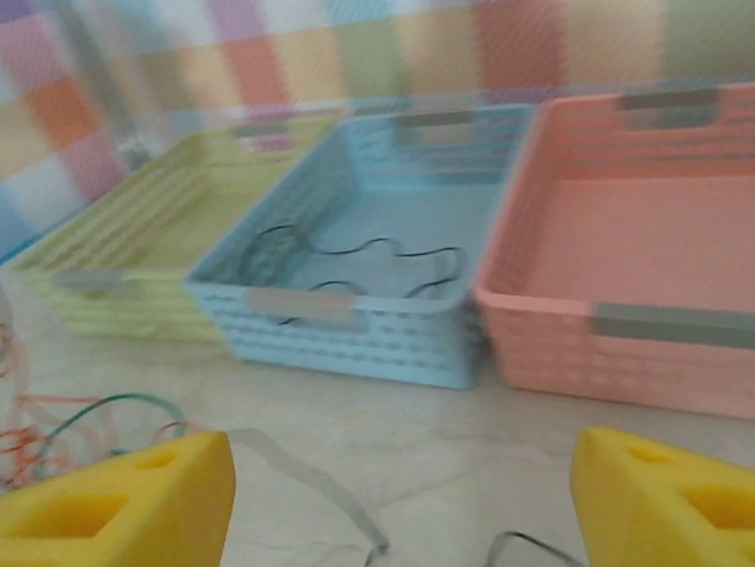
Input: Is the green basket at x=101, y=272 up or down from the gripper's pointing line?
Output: down
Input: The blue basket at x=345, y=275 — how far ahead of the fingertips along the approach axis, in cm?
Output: 36
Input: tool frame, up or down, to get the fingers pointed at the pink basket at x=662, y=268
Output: down
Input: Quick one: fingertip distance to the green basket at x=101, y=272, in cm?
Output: 40
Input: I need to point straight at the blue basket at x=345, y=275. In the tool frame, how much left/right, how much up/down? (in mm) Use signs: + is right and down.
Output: [-45, 161]
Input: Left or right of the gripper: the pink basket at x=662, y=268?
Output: right
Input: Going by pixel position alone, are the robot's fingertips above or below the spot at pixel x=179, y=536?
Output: Above.
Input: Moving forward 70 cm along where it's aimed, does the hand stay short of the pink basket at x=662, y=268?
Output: No.
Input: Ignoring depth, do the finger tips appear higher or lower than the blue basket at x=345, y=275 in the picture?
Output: Lower.
